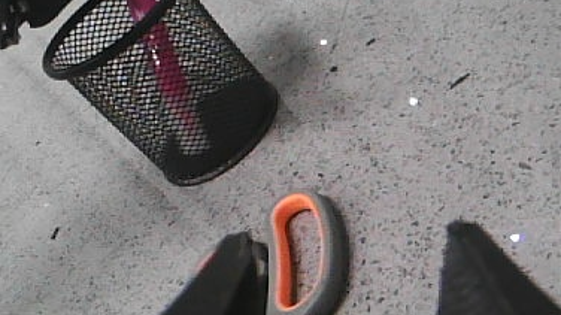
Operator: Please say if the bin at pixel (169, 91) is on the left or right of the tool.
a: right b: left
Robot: b: left
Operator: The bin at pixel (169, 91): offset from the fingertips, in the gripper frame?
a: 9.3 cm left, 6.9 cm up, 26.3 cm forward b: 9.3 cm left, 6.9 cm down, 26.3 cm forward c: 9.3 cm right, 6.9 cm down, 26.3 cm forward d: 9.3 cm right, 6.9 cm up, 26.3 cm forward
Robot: b: 9.3 cm left, 6.9 cm down, 26.3 cm forward
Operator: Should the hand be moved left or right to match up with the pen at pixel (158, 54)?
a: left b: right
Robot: a: left
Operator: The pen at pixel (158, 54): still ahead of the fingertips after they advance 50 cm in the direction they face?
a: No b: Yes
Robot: a: No
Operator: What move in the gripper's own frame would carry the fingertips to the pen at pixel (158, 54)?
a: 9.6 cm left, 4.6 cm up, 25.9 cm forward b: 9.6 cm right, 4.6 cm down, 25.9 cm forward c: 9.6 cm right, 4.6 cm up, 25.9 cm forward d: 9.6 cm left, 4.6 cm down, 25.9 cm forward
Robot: d: 9.6 cm left, 4.6 cm down, 25.9 cm forward
